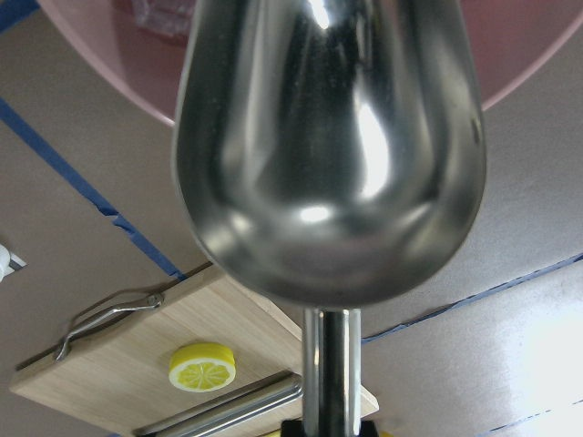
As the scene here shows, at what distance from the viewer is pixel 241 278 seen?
11.5 centimetres

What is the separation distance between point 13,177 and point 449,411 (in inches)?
24.31

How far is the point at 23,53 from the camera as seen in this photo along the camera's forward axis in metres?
0.217

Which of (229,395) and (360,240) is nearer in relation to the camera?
(360,240)

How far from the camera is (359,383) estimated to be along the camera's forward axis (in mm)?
112

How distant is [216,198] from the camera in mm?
108

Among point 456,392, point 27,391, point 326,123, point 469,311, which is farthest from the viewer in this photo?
point 456,392

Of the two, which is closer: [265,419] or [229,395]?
[229,395]

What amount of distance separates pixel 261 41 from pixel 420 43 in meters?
0.038

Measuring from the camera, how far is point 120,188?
11.04 inches

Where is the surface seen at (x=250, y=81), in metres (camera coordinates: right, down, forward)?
(-0.010, -0.031, 0.097)

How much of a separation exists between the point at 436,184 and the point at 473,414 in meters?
0.653

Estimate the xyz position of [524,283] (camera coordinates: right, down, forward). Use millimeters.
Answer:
(235, 67, 427)

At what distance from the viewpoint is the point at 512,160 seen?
0.317 metres

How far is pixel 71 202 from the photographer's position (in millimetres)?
281

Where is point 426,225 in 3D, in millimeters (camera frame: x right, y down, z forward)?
(35, 2, 110)

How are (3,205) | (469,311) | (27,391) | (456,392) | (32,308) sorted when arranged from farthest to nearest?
1. (456,392)
2. (469,311)
3. (27,391)
4. (32,308)
5. (3,205)

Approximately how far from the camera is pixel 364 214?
10.2cm

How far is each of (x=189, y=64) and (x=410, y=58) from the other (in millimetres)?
57

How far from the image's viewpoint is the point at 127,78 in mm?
142

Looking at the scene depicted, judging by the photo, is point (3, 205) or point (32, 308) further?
point (32, 308)

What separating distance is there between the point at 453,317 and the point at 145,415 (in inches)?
13.60

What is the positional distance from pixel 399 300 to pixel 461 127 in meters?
0.324
